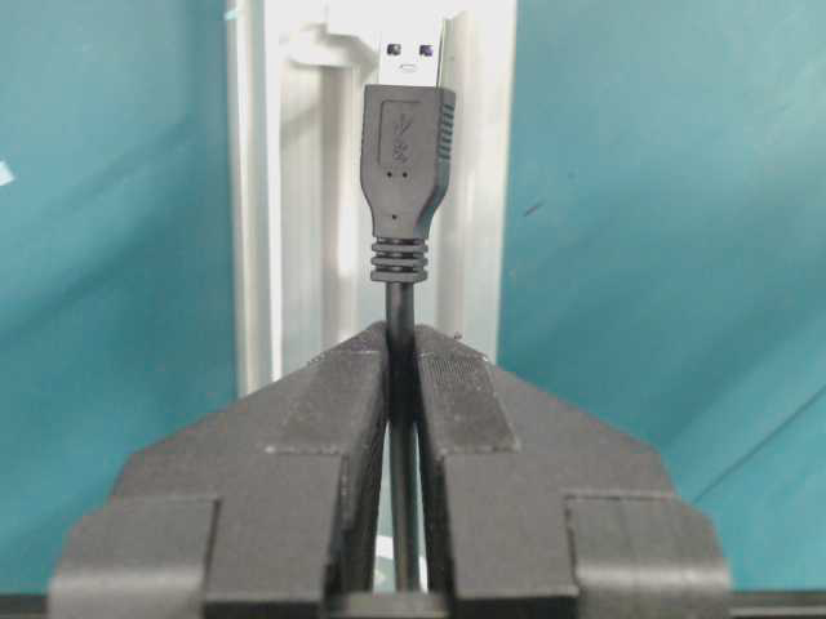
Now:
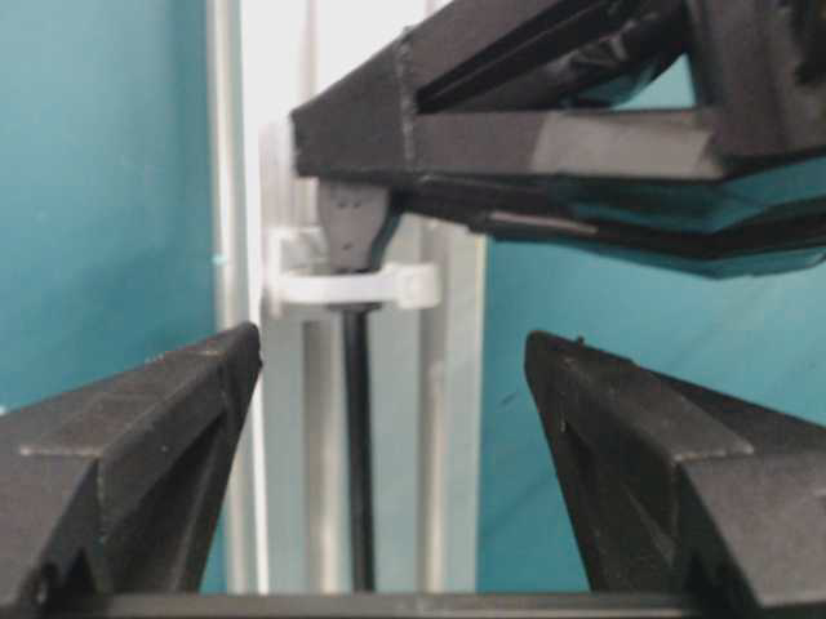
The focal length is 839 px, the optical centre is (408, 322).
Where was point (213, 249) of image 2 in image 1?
[226, 7]
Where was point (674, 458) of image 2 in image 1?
on the gripper
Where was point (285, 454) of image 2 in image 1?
[304, 219]
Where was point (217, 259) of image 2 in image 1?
[230, 14]
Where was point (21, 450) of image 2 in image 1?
on the gripper
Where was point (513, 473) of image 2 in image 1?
[534, 293]
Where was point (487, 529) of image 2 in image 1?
[507, 349]
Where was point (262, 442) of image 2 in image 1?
[280, 203]
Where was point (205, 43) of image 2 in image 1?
out of view
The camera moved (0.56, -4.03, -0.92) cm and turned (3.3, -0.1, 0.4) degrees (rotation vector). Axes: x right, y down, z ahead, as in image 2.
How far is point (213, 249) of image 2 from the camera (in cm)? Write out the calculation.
Match in image 1: (226, 7)
Lens distortion: small
With the camera's turn undone = (226, 7) rotated by (-3.3, 0.1, -0.4) degrees = (229, 62)
Disparity in y = 62 - 249 = -187 px
Pixels from centre = 62 - 322 = -260 px
Depth = (focal length * move down - pixels from centre * move ahead) / disparity = (839 * (-4.03) - (-260) * (-0.92)) / (-187) = (-3381.17 - 239.2) / (-187) = -3620.37 / (-187) = 19.4 cm
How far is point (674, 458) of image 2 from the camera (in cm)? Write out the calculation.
Match in image 1: it moves with the camera, so can't triangulate
Estimated depth ≈ 8.8 cm
